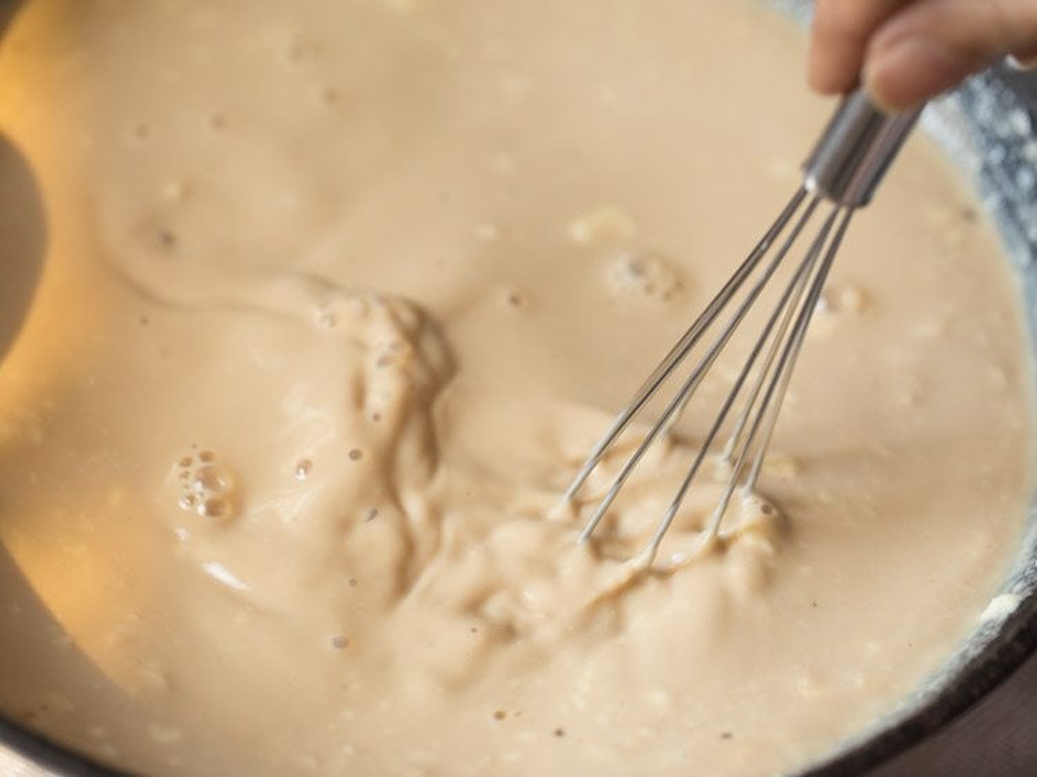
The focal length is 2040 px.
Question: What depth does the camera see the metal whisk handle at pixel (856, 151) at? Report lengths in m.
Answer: 0.341 metres

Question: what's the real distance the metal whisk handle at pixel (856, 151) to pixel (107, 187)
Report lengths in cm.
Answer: 19.6 centimetres

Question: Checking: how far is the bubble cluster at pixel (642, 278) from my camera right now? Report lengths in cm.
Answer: 45.6 centimetres

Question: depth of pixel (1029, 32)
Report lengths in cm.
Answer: 32.4 centimetres

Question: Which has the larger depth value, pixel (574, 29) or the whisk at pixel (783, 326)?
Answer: pixel (574, 29)

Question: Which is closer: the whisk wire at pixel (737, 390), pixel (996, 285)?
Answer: the whisk wire at pixel (737, 390)

